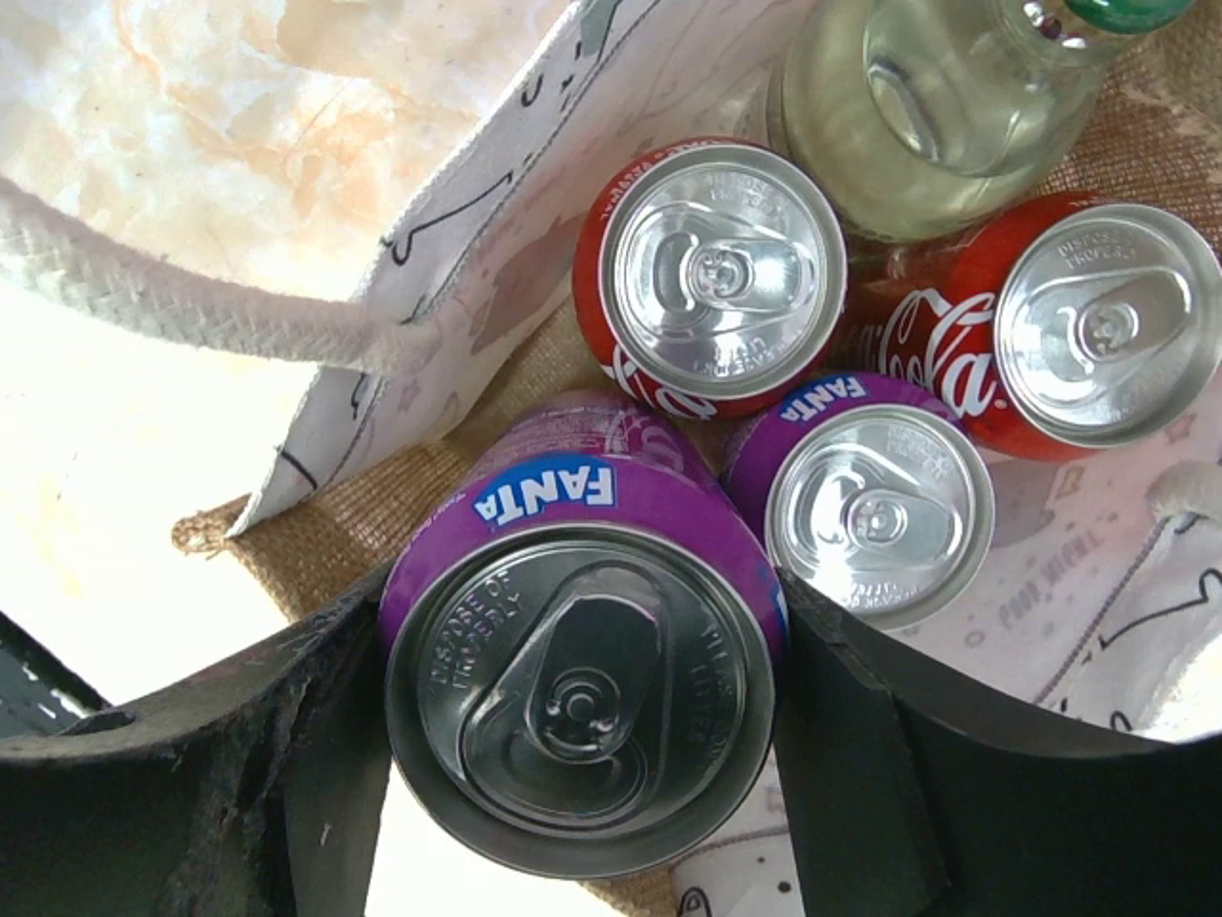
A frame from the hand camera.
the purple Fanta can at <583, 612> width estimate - 59 mm
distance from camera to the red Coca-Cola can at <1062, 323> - 163 mm
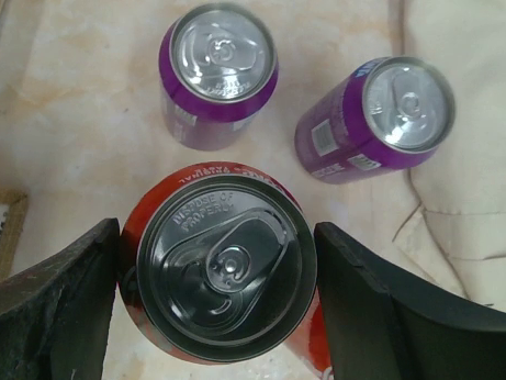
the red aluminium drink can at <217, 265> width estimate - 58 mm
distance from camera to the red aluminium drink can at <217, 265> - 121 mm
